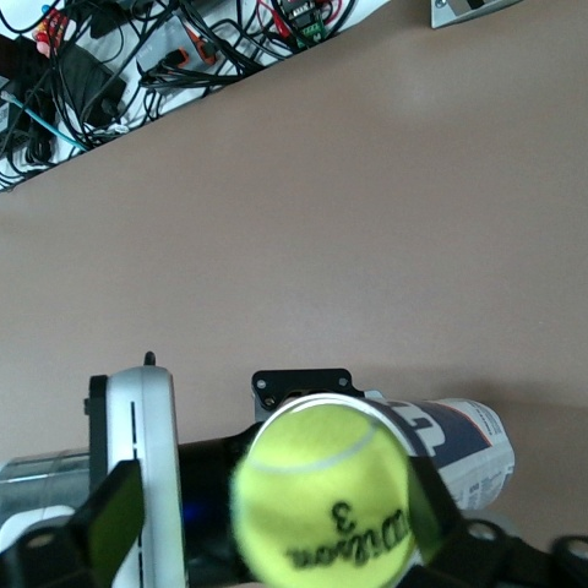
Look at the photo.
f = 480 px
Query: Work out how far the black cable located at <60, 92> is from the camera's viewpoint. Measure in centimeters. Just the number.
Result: 77.5
